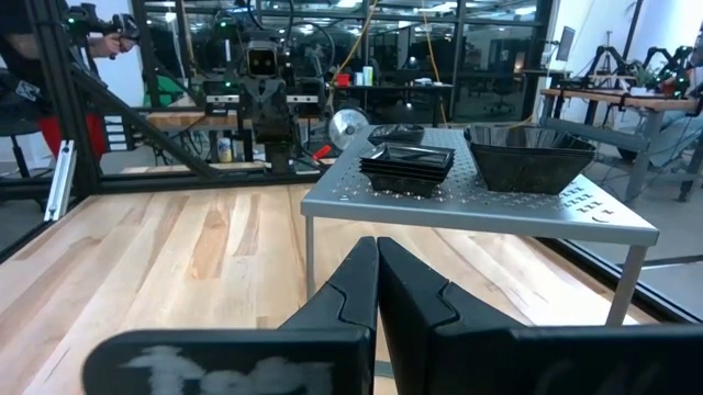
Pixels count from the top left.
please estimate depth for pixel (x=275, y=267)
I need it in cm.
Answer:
Looks like 45.2 centimeters.
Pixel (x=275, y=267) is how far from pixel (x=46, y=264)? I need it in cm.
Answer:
About 29.1 centimeters.
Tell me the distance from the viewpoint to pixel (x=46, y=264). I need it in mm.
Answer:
Roughly 448 millimeters.
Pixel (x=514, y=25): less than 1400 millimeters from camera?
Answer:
Nope
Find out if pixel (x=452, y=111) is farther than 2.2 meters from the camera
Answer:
Yep
